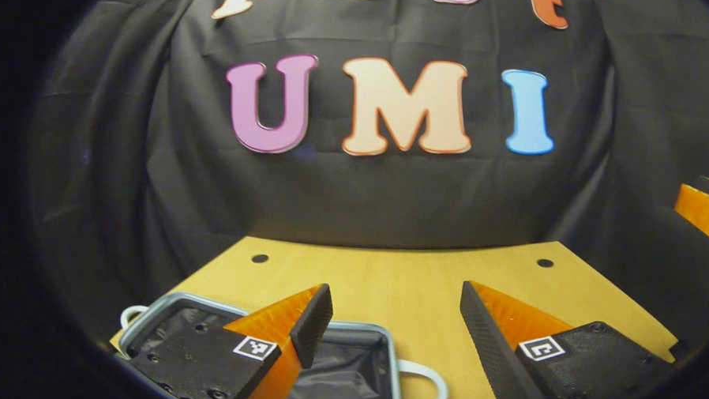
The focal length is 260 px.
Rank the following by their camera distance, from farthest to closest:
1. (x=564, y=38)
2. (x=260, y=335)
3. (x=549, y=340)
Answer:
1. (x=564, y=38)
2. (x=260, y=335)
3. (x=549, y=340)

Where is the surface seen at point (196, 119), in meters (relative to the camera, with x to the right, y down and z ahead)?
(-0.536, -0.276, 0.682)

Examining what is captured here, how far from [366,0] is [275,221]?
31.61 inches

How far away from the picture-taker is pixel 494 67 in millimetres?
535

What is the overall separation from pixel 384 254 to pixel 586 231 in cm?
67.7

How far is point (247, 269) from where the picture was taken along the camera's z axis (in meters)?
0.627

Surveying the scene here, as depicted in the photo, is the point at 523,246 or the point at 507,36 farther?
the point at 523,246

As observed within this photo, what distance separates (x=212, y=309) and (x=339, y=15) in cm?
86.0

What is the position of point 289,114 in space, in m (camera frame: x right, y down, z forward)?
(-0.184, -0.254, 0.633)

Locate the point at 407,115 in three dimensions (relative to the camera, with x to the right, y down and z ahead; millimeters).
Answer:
(132, -244, 605)

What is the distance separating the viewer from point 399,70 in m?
0.580

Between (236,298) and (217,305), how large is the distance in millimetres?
114

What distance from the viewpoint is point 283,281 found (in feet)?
1.910

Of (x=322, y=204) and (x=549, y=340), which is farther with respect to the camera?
(x=322, y=204)

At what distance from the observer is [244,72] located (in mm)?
607

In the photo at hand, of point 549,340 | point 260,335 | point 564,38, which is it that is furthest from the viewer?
point 564,38

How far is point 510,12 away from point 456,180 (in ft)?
2.142

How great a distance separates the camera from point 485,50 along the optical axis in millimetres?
524

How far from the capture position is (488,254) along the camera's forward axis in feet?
2.114

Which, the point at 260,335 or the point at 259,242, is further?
the point at 259,242

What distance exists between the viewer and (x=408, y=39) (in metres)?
0.546

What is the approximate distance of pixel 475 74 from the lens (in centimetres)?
55.1

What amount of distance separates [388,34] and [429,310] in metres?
0.775
